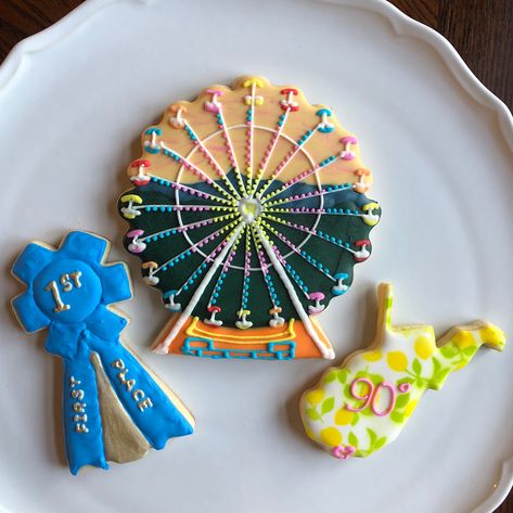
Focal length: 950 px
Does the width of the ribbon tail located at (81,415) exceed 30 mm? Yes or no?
No
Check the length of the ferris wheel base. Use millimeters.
Roughly 72 mm at its longest.
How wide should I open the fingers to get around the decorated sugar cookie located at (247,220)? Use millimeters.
103 mm wide.
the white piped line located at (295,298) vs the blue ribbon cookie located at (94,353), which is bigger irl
The blue ribbon cookie wins.
